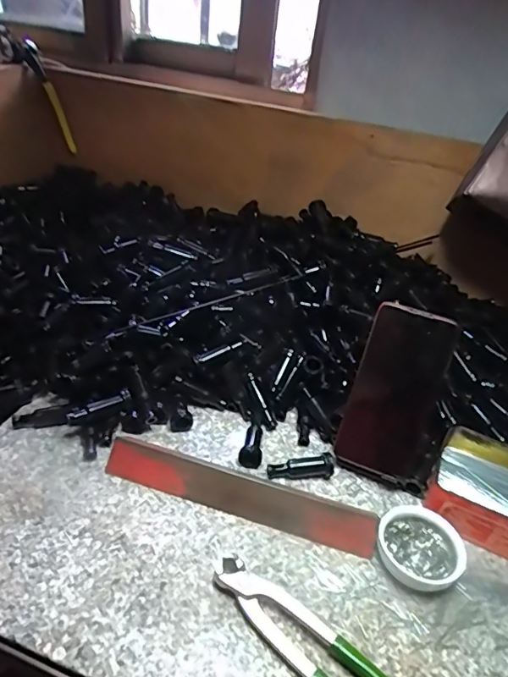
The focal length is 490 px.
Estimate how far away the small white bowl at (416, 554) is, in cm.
43.0
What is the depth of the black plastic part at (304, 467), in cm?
49.5
